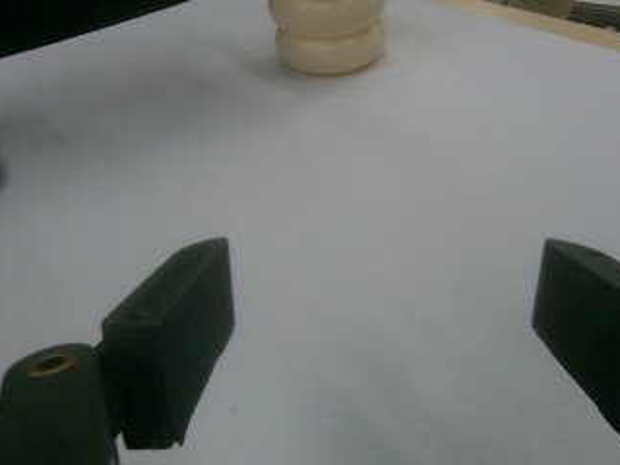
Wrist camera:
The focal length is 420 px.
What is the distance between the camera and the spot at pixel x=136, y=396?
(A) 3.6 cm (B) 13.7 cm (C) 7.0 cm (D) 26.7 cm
C
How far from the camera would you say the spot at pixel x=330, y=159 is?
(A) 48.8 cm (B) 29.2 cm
B
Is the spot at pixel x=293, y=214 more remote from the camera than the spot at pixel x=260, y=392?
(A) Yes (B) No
A
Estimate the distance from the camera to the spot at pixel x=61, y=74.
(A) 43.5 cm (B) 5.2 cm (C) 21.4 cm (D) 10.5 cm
A
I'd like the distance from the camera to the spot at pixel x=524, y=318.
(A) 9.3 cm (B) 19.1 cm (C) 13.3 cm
B
